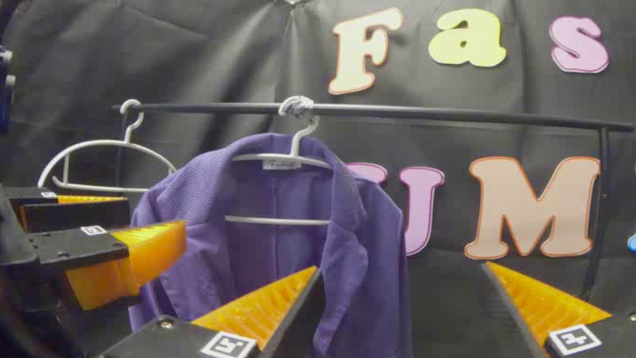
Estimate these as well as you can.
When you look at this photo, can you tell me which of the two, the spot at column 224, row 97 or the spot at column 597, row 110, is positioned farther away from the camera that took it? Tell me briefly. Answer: The spot at column 224, row 97 lies farther out.
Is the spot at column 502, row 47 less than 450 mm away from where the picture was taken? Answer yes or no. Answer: No.
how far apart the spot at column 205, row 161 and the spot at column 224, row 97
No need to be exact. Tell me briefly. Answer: Around 665 mm, point to point.
